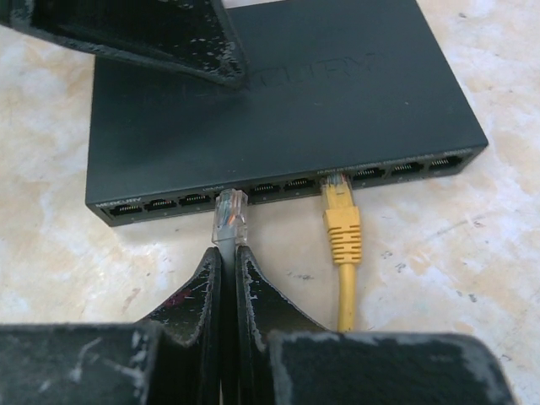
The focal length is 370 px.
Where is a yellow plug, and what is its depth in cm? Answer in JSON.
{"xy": [342, 218], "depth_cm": 13.8}
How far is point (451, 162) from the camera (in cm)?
15.2
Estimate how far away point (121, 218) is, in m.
0.156
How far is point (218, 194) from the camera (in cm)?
14.6
